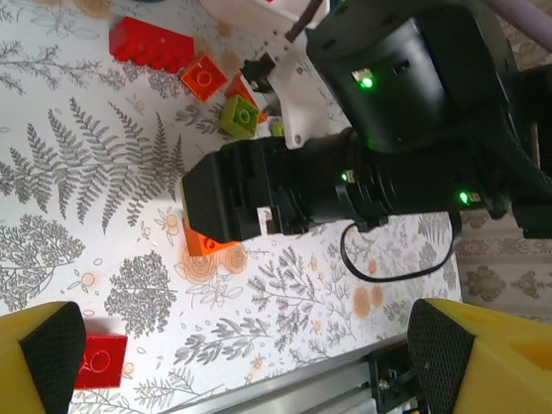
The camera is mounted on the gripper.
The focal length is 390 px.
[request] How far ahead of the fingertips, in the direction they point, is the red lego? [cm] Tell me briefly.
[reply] Something like 9.9 centimeters.
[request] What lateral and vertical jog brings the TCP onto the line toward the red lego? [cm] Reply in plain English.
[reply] Needs 8.9 centimeters left and 14.0 centimeters down to point at the red lego.
